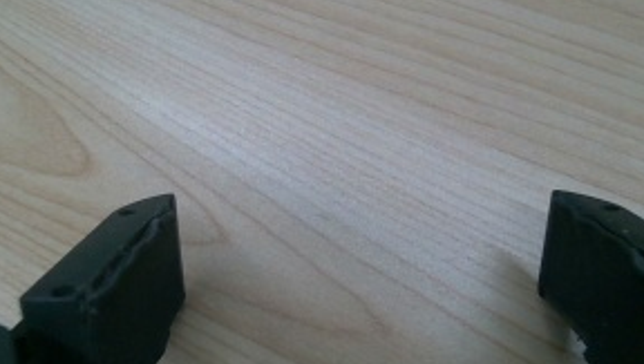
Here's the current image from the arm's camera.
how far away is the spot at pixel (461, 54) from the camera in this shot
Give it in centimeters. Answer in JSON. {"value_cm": 13.9}
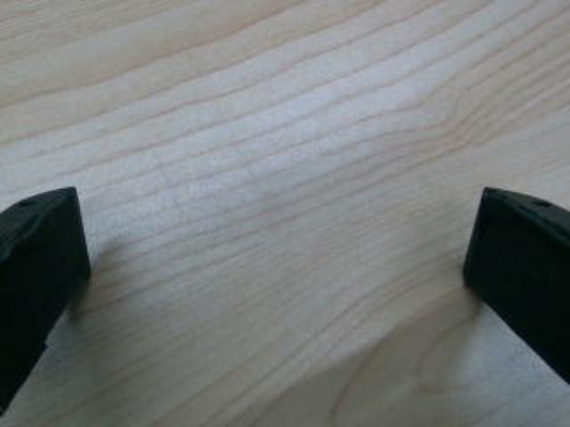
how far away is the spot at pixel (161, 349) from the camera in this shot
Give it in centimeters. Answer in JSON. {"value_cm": 8.6}
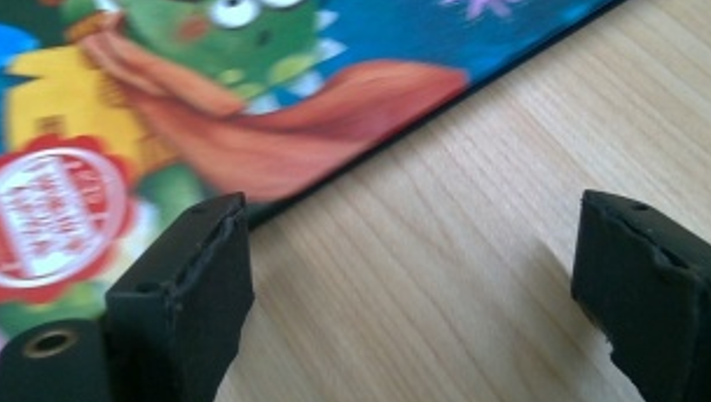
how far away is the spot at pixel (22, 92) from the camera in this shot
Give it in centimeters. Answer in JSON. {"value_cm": 12.5}
